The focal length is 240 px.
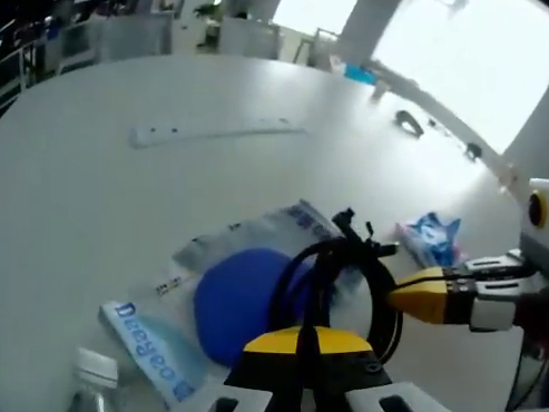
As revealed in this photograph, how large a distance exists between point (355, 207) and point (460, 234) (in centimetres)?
25.9

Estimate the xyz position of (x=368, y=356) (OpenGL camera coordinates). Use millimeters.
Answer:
(33, -54, -68)

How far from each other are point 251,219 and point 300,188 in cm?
9.8

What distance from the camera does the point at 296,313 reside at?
13.6 centimetres

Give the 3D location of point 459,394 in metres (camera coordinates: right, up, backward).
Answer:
(0.197, -0.203, -0.132)

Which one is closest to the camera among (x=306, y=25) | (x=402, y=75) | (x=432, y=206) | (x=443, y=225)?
(x=443, y=225)

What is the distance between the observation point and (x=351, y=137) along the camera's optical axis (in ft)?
1.550

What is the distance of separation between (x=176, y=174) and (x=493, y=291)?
1.025ft

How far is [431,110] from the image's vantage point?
1807mm

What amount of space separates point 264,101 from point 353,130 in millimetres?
211

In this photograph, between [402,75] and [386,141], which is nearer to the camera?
[386,141]

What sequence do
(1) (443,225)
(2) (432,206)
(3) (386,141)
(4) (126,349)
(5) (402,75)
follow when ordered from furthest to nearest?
(5) (402,75) → (3) (386,141) → (2) (432,206) → (1) (443,225) → (4) (126,349)

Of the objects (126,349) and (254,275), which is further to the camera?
(254,275)

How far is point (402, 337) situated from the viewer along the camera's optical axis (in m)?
0.180

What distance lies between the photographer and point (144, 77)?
17.95 inches

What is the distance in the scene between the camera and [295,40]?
2.988 metres

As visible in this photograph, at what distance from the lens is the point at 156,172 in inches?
9.85

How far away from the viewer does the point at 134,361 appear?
10.1 cm

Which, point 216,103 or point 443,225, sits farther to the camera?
point 216,103

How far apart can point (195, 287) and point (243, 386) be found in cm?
11.5

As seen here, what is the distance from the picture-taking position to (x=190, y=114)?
36.2cm

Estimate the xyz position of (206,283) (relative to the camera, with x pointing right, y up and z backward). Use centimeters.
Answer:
(-5.2, -5.6, -16.5)

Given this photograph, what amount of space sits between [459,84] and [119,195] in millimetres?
2555
